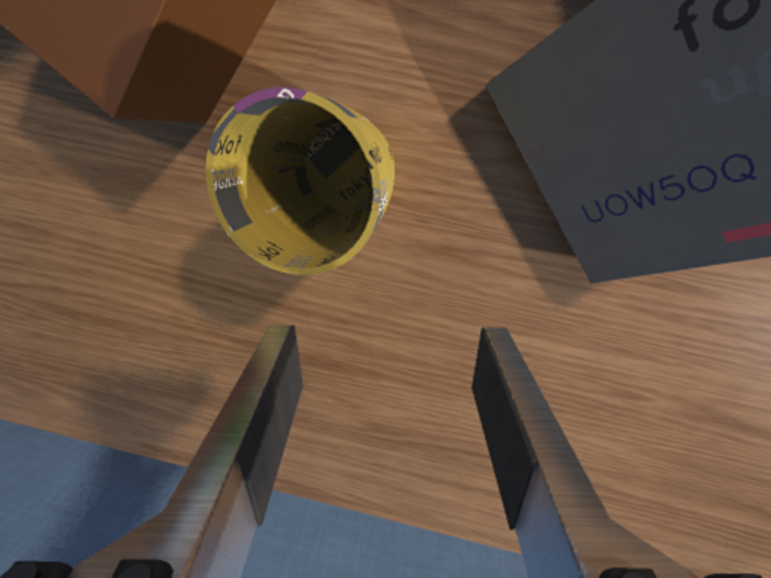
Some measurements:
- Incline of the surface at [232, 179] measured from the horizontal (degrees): 89
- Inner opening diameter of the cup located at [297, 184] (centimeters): 6
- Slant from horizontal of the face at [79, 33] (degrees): 0
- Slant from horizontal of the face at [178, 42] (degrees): 90
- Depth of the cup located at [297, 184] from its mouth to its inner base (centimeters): 8
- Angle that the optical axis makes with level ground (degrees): 66
